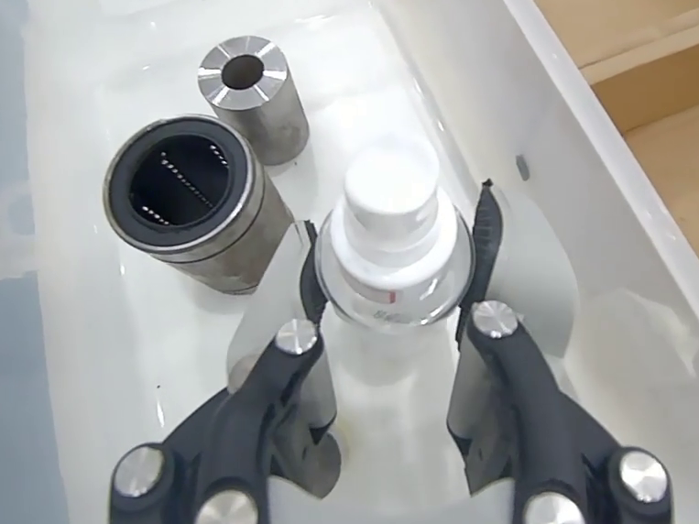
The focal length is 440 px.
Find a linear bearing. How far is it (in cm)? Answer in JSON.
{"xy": [191, 199], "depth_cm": 17.6}
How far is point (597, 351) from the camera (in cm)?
15.8
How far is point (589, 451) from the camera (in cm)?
7.3
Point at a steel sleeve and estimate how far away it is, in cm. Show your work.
Position in the image: (251, 99)
Edges: (221, 42), (298, 154)
Span in the image = sqrt((298 - 221)**2 + (154 - 42)**2) = 136 px
Physical span ~ 5.9 cm
Depth = focal length * physical span / span in the image = 440 * 5.9 / 136 = 19.1 cm
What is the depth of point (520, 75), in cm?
14.2
